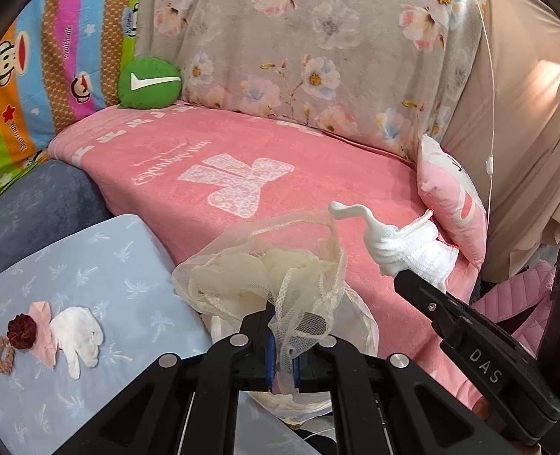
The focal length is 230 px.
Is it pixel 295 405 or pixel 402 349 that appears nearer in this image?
pixel 295 405

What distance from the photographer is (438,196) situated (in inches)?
19.95

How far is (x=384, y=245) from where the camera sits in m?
0.144

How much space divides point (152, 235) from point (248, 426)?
40.1 cm

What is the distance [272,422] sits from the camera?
21.8 cm

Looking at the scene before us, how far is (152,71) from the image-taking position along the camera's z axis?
2.772ft

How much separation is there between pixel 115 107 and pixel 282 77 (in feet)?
2.743

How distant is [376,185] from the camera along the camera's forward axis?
64.1cm

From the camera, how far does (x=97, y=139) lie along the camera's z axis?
1.995 ft

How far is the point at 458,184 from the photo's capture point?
0.511 m

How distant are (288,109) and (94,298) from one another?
0.938 m

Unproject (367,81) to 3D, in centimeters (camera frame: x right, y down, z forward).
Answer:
(31.7, -54.5, 69.2)

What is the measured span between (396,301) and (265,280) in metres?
0.359

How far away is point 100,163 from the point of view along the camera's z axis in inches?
20.27

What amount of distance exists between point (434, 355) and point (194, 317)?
18.67 inches

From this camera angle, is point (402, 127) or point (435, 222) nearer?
point (435, 222)

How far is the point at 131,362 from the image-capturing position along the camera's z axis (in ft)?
0.772

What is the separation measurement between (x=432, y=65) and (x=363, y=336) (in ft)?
2.882

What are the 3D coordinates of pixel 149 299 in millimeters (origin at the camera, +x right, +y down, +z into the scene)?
(-211, 113, 319)

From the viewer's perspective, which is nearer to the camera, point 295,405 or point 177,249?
point 295,405

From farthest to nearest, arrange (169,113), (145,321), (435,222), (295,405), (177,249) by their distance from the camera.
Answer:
(169,113), (435,222), (177,249), (145,321), (295,405)

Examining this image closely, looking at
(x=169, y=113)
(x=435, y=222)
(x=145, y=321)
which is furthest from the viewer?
(x=169, y=113)

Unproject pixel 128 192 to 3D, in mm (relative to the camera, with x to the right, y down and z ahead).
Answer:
(-370, -89, 479)
